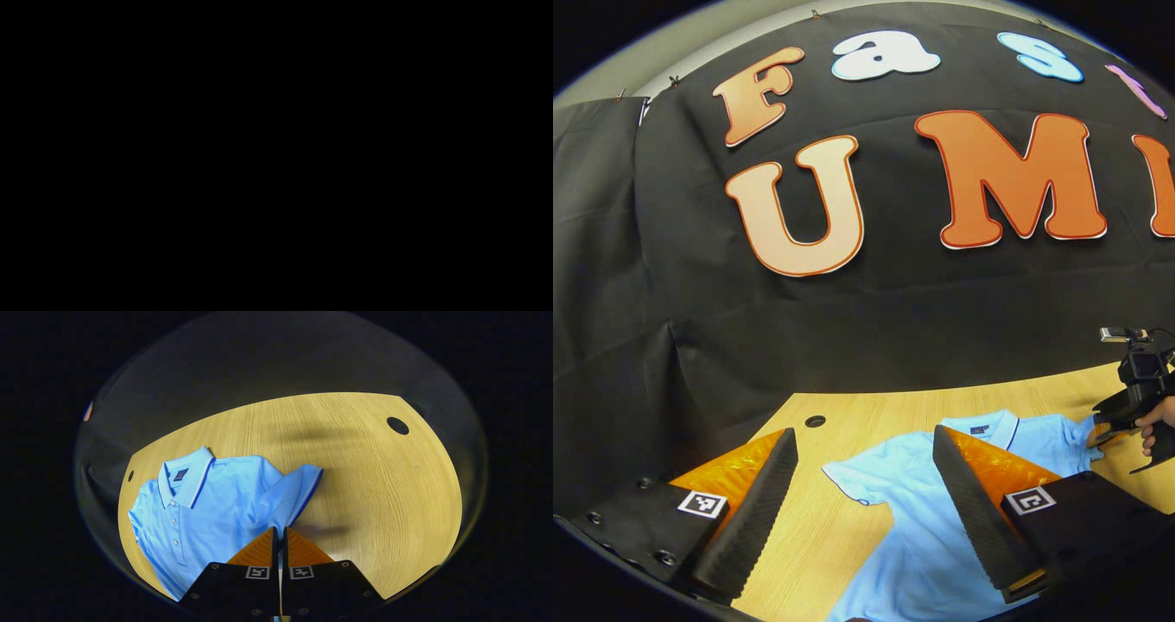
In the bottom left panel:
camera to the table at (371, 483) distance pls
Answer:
6.0 in
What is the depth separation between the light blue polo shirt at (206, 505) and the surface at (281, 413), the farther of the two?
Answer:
2.8 in
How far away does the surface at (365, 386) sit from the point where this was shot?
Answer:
8.8 in
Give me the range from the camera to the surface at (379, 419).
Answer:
7.8 in
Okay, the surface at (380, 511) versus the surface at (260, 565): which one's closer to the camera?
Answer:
The surface at (260, 565)
